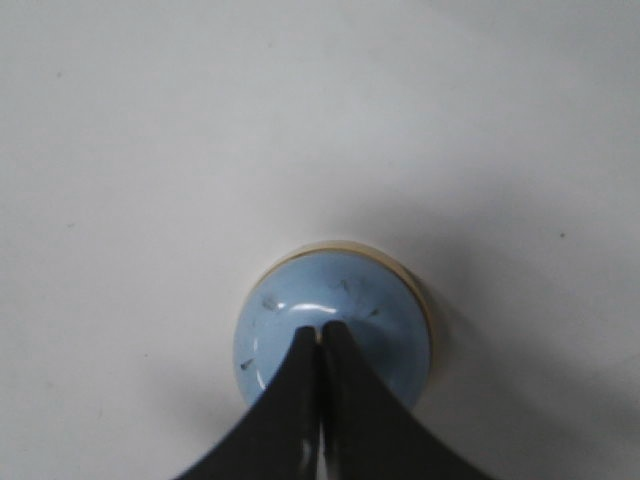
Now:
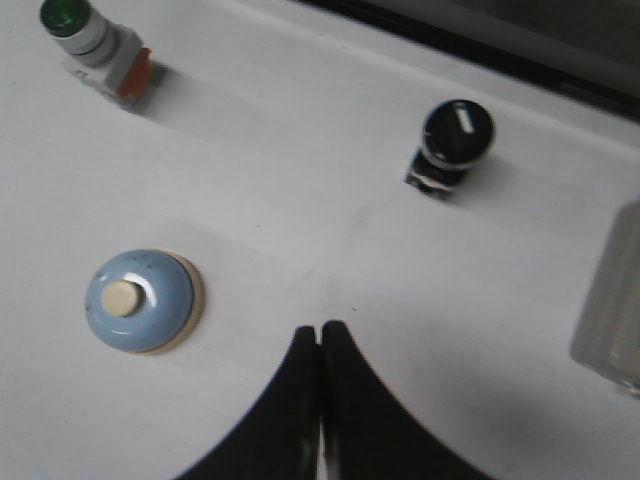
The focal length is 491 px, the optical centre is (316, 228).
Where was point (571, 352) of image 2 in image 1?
out of view
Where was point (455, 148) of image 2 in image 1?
out of view
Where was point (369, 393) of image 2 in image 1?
on the gripper
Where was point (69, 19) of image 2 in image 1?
out of view
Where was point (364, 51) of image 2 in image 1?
out of view
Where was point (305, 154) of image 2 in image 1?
out of view
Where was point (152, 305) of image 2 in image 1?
hidden
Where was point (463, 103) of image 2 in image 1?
out of view
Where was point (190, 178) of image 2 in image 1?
[437, 101]
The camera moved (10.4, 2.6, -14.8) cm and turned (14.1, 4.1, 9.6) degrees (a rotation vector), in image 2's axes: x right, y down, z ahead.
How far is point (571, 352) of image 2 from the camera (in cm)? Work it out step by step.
In image 1: out of view, so can't triangulate
Depth ≈ 28.3 cm
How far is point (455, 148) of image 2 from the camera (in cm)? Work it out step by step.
In image 1: out of view, so can't triangulate
Depth ≈ 24.6 cm
